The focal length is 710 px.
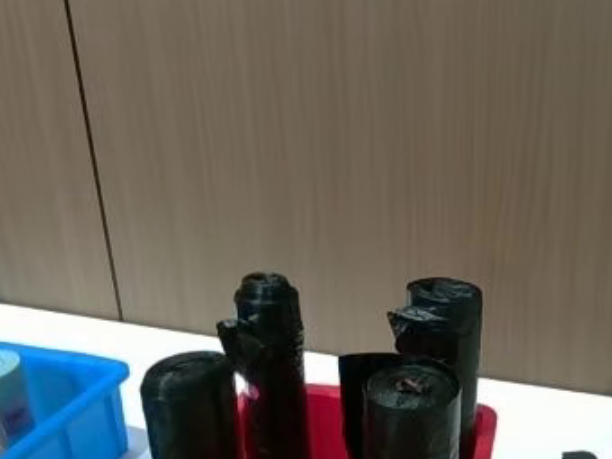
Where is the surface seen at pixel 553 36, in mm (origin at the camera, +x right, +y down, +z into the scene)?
(185, -145, 519)

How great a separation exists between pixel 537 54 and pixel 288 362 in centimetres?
29.7

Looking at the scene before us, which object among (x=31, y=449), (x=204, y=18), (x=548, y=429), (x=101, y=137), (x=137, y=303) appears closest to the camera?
(x=31, y=449)

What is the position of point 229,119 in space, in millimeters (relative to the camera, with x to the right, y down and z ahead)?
(-67, -99, 662)

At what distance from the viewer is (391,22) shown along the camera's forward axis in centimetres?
57.1

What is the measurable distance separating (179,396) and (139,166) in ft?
1.38

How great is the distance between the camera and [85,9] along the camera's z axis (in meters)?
0.69

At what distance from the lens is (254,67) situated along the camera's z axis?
635 millimetres

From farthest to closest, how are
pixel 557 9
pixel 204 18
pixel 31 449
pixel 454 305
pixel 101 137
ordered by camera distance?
pixel 101 137 → pixel 204 18 → pixel 557 9 → pixel 31 449 → pixel 454 305

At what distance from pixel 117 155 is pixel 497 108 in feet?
1.24

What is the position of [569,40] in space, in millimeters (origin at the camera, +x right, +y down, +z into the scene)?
(196, -141, 514)

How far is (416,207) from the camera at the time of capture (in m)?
0.61

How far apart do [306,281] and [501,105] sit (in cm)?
24.9

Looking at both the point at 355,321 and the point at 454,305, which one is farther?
the point at 355,321

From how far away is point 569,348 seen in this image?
23.17 inches

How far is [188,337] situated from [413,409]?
0.48 m

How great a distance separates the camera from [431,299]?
1.334 feet

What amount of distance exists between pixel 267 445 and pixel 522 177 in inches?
11.36

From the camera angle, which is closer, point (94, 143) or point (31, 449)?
point (31, 449)

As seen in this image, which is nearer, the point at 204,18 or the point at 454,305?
the point at 454,305

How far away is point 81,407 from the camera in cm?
50.3

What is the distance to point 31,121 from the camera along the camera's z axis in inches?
29.89

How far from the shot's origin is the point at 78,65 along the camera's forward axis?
714 millimetres
